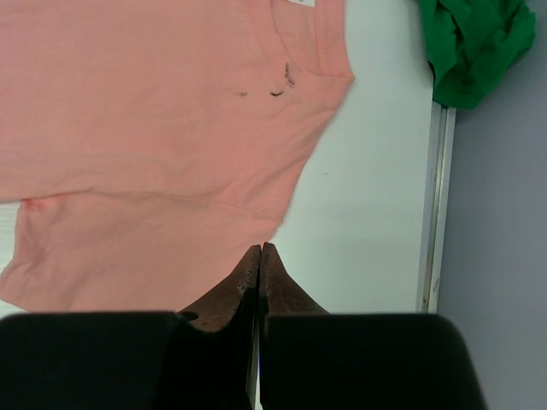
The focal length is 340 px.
**Question:** In three-dimensional space, how far apart are the point at (159, 231) and the point at (422, 311)?
**Answer:** As the crow flies, the point at (159, 231) to the point at (422, 311) is 28.8 centimeters.

**Question:** What's the distance from my viewpoint to the point at (480, 137)?
**Answer:** From the viewpoint of this photo, the point at (480, 137) is 35.8 centimeters away.

**Question:** Give the 3D distance separating the point at (374, 26) and the point at (3, 250).
**Answer:** Going straight from the point at (374, 26) to the point at (3, 250) covers 39.5 centimeters.

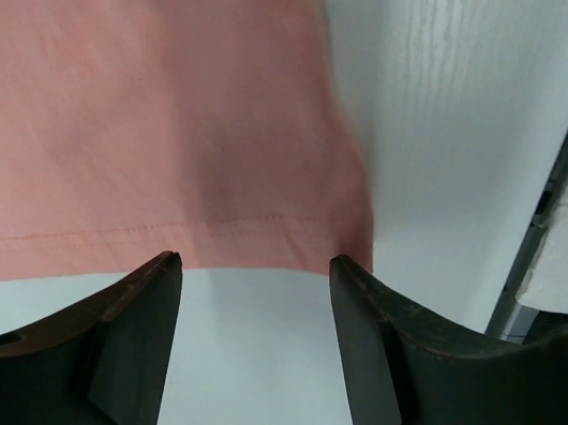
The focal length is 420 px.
**Question:** In three-dimensional space, how far apart are the point at (448, 192) and the point at (393, 390)?
**Answer:** As the crow flies, the point at (448, 192) to the point at (393, 390) is 9.4 centimeters.

**Question:** What's the distance from my viewpoint to the point at (95, 360)?
**Answer:** From the viewpoint of this photo, the point at (95, 360) is 7.6 centimeters away.

**Question:** Give the 3D distance separating the point at (401, 197) and the point at (376, 66).
**Answer:** Going straight from the point at (401, 197) to the point at (376, 66) covers 4.9 centimeters.

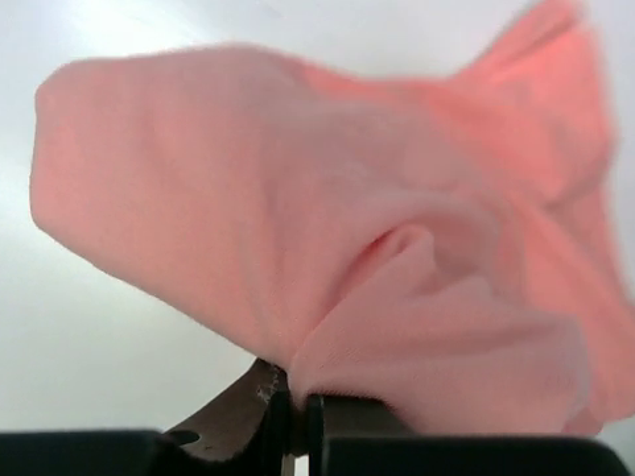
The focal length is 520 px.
**Question:** In three-dimensional space, how far apart are the point at (157, 174) and the point at (4, 268)?
**Answer:** As the crow flies, the point at (157, 174) to the point at (4, 268) is 28.4 centimeters.

**Question:** What's the distance from my viewpoint to the point at (161, 131)?
**Answer:** From the viewpoint of this photo, the point at (161, 131) is 18.9 centimeters away.

**Question:** Give the 3D distance separating the point at (147, 133) and the point at (433, 85).
**Answer:** Going straight from the point at (147, 133) to the point at (433, 85) covers 22.9 centimeters.

